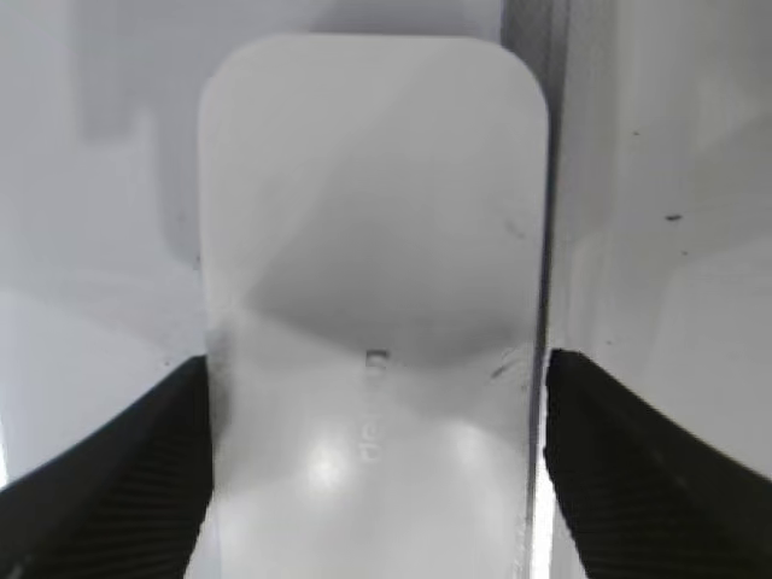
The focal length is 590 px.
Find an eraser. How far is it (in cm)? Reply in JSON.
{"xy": [373, 217], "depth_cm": 10.4}
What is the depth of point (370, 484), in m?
0.115
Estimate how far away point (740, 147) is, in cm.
14.1
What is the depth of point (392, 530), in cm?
11.7
